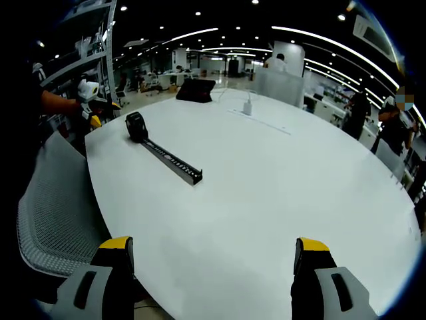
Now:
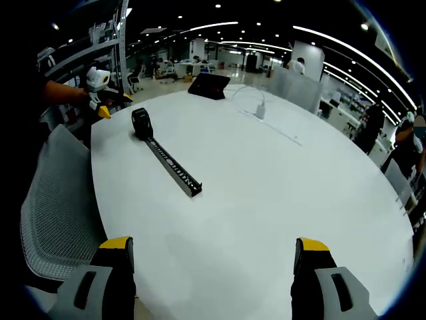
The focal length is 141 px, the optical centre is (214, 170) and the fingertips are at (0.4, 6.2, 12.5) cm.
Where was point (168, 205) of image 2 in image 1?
[170, 195]
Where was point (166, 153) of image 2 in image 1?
[163, 150]
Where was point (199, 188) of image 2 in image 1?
[200, 175]
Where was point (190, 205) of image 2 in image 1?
[191, 194]
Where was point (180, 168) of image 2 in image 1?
[179, 161]
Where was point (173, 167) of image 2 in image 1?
[172, 161]
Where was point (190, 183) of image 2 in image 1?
[191, 171]
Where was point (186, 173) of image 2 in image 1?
[186, 164]
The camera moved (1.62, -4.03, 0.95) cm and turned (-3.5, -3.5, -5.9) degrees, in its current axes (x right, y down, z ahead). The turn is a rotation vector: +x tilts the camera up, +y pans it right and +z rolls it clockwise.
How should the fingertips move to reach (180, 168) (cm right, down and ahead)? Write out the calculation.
In image 1: (179, 161)
Lens distortion: small
Without the rotation = (179, 161) rotated by (3.5, 3.5, 5.9) degrees = (189, 149)
Disparity in y = 149 − 168 = -19 px
Pixels from centre = 149 − 170 = -21 px
Depth = (focal length × move down − pixels from centre × move ahead) / disparity = (141 × (-4.03) − (-21) × 0.95) / (-19) = (-568.23 − (-19.95)) / (-19) = -548.28 / (-19) = 28.9 cm
Right of the camera = (x − centre x) × depth / focal length = (180 − 214) × 28.9 / 141 = -7.0 cm
Down from the camera = (y − centre y) × depth / focal length = (168 − 170) × 28.9 / 141 = -0.4 cm
Offset = (right, down, depth) − fingertips = (-7.0, -0.4, 28.9) − (0.4, 6.2, 12.5) = (-7.4, -6.6, 16.4) cm
Would closing now pinch that exact spot? no
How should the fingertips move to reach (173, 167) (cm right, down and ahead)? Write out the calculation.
In image 1: (172, 161)
Lens distortion: small
Without the rotation = (172, 161) rotated by (3.5, 3.5, 5.9) degrees = (183, 149)
Disparity in y = 149 − 167 = -18 px
Pixels from centre = 149 − 170 = -21 px
Depth = (focal length × move down − pixels from centre × move ahead) / disparity = (141 × (-4.03) − (-21) × 0.95) / (-18) = (-568.23 − (-19.95)) / (-18) = -548.28 / (-18) = 30.5 cm
Right of the camera ≈ -9.0 cm
Down from the camera ≈ -0.7 cm
Offset = (right, down, depth) − fingertips = (-9.0, -0.7, 30.5) − (0.4, 6.2, 12.5) = (-9.4, -6.9, 18.0) cm
Would closing now pinch that exact spot? no
